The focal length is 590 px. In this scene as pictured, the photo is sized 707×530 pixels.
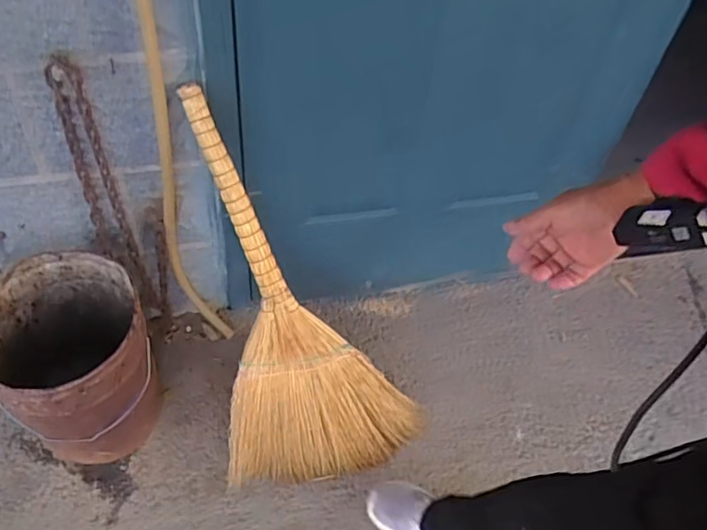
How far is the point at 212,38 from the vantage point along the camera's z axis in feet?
3.07

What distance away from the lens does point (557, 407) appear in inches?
51.98

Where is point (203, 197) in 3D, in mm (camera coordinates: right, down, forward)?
(-289, -127, 1110)

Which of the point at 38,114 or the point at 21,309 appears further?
the point at 21,309

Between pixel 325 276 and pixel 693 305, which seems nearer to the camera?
pixel 325 276

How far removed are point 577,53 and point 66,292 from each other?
1.03m

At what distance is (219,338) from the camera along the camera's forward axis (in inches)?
51.60

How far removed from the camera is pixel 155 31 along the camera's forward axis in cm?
88.7

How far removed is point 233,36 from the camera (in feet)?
3.14

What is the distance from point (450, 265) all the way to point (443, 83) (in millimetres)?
452

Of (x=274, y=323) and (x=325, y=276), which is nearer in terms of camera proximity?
(x=274, y=323)

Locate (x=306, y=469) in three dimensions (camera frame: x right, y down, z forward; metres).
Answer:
(-0.096, 0.407, 1.143)

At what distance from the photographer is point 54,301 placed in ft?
3.48

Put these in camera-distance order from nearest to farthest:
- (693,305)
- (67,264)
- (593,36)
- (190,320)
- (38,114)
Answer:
(38,114) < (67,264) < (593,36) < (190,320) < (693,305)

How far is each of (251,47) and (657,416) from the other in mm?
1113

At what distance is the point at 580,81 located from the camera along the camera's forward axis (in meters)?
1.18

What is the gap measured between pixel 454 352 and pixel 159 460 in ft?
2.27

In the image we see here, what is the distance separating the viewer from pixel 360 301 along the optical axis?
141.6 centimetres

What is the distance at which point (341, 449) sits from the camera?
3.827ft

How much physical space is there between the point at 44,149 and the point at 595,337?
1.23 metres

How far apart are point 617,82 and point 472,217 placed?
1.167 ft

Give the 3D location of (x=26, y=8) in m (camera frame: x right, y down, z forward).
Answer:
(-0.460, -0.359, 0.802)

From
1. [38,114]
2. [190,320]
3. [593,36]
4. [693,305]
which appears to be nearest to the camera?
[38,114]
